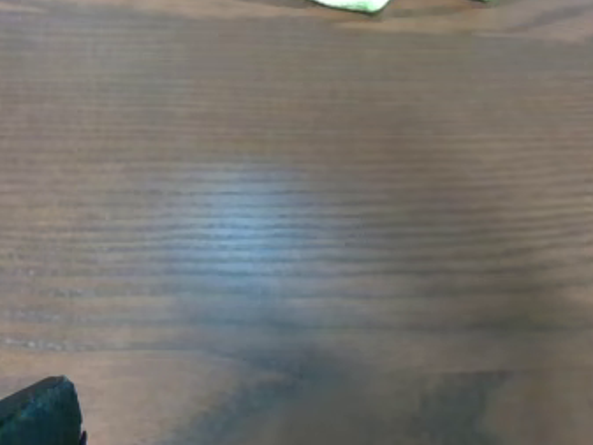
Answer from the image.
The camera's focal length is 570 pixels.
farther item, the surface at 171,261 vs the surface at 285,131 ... the surface at 285,131
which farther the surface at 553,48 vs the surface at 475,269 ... the surface at 553,48
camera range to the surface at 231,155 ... 0.243 m
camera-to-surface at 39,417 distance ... 0.087 m
